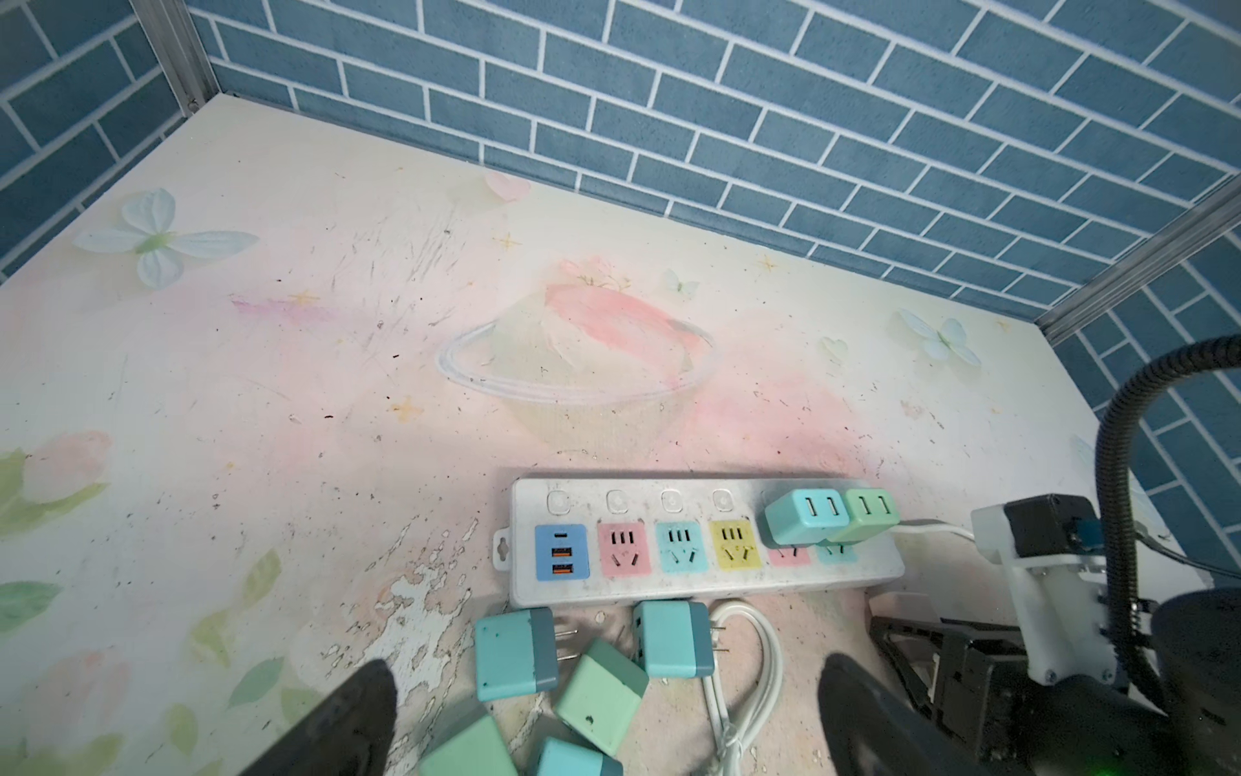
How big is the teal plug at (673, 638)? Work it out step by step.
Actual size ≈ 4.9 cm
Opposite edges: (637, 643), (710, 635)
Apparent size = sqrt((710 - 637)^2 + (643 - 635)^2) = 73 px
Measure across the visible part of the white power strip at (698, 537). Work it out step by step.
Actual size ≈ 8.0 cm
Opposite edges: (698, 479), (698, 596)
Apparent size = 596 - 479 = 117 px
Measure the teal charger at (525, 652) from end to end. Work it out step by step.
Actual size ≈ 4.6 cm
Opposite edges: (476, 659), (556, 649)
Apparent size = sqrt((556 - 476)^2 + (659 - 649)^2) = 81 px
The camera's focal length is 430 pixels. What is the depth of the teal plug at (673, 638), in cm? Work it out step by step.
Depth = focal length * actual size / apparent size = 430 * 4.9 / 73 = 28.9 cm
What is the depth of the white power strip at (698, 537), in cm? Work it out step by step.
Depth = focal length * actual size / apparent size = 430 * 8.0 / 117 = 29.4 cm
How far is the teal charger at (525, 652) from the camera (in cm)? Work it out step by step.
Depth = focal length * actual size / apparent size = 430 * 4.6 / 81 = 24.4 cm
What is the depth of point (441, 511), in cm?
31.2
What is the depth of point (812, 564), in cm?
32.4
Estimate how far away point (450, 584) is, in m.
0.29
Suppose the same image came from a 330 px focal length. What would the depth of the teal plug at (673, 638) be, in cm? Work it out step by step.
Depth = focal length * actual size / apparent size = 330 * 4.9 / 73 = 22.2 cm
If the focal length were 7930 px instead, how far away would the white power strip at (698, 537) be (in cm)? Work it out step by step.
Depth = focal length * actual size / apparent size = 7930 * 8.0 / 117 = 542.2 cm
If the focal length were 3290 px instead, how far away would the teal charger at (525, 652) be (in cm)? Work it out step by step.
Depth = focal length * actual size / apparent size = 3290 * 4.6 / 81 = 186.8 cm
